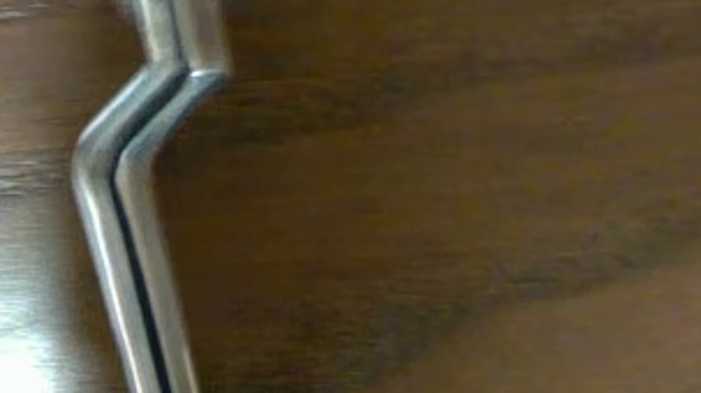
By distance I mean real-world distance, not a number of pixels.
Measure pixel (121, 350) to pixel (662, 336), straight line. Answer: Somewhere around 0.063 m.
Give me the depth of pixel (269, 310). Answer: It's 0.086 m away.
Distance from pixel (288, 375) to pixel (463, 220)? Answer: Roughly 0.027 m.
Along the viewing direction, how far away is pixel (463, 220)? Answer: Estimated at 0.086 m.
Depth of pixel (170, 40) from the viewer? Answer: About 0.076 m.
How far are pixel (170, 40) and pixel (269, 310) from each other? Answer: Looks like 0.032 m.
